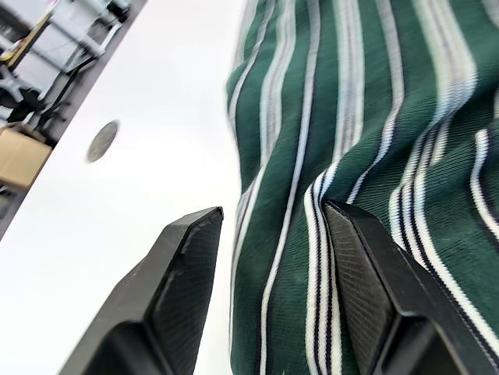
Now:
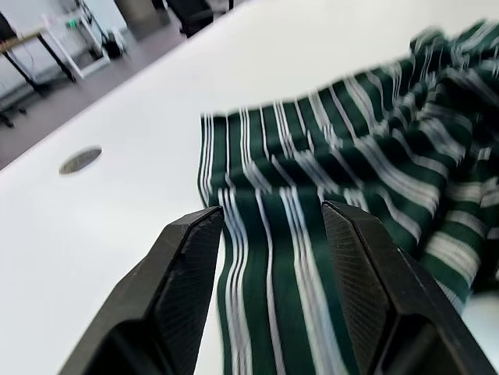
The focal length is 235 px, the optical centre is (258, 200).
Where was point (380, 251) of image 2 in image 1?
on the gripper
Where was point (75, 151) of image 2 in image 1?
[97, 132]
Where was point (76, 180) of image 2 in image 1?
[101, 164]
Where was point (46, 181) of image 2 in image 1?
[79, 172]
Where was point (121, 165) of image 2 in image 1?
[141, 136]
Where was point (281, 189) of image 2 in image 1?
moved
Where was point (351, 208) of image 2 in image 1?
on the gripper
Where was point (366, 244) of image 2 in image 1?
on the gripper
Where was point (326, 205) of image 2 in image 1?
on the gripper
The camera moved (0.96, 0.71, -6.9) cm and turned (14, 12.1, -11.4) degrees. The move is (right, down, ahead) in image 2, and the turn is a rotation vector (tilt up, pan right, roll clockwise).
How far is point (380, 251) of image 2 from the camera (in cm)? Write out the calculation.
In image 1: it moves with the camera, so can't triangulate
Depth by eye ≈ 6.2 cm
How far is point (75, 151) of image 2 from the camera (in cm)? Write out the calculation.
In image 1: (97, 132)
Lens distortion: small
Corrected for the turn = (97, 132) rotated by (-14, -12.1, 11.4) degrees = (39, 146)
Parallax in x = 39 - 75 = -36 px
Pixels from centre = 39 - 258 = -219 px
Depth = (focal length * move right - pixels from centre * move ahead) / parallax = (235 * 0.96 - (-219) * (-6.9)) / (-36) = (225.6 - 1511.1) / (-36) = -1285.5 / (-36) = 35.7 cm
